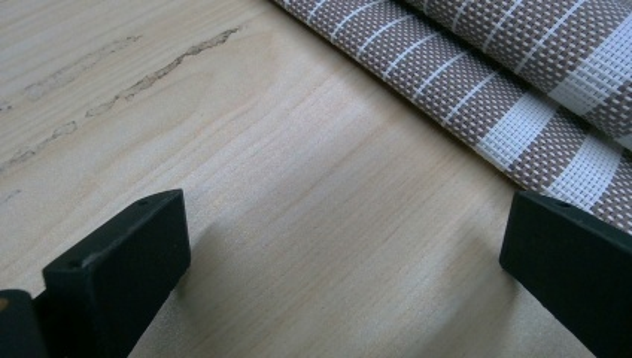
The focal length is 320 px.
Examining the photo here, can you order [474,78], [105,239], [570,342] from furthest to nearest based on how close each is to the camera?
[474,78] → [570,342] → [105,239]

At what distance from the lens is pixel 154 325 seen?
9.0cm

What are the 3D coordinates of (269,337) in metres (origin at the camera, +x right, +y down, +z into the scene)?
(-0.013, 0.044, 0.089)

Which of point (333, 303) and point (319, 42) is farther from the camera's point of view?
point (319, 42)

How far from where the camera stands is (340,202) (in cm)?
10.5

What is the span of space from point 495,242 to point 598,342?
40mm

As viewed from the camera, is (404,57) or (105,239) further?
(404,57)

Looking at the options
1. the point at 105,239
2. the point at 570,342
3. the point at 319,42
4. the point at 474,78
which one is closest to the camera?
the point at 105,239

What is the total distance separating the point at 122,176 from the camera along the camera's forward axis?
0.352 ft

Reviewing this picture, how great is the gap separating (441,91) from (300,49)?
0.189ft

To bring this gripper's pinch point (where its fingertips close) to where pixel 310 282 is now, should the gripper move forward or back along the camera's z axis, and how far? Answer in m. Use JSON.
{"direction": "back", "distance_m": 0.019}

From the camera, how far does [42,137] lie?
11.3cm

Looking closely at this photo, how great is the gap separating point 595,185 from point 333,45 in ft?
0.328

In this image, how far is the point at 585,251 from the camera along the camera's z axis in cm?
6.3

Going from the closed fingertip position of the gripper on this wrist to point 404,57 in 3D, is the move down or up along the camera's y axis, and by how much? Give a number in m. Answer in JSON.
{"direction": "up", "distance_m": 0.050}

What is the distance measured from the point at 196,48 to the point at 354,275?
106mm

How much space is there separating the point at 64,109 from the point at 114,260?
0.301 ft

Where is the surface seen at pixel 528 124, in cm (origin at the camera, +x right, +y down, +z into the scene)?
(6.7, -1.7, 10.2)

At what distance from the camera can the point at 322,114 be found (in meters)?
0.117

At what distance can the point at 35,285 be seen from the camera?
93mm

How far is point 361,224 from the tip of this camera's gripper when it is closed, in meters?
0.014

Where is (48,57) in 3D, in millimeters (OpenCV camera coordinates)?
(-106, -48, 127)

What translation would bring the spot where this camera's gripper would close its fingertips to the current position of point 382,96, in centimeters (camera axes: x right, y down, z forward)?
(1.5, -3.8, 0.7)

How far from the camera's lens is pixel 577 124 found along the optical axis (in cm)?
10.3

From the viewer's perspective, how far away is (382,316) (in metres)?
0.091

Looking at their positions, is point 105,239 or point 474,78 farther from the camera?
point 474,78

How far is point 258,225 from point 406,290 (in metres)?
0.048
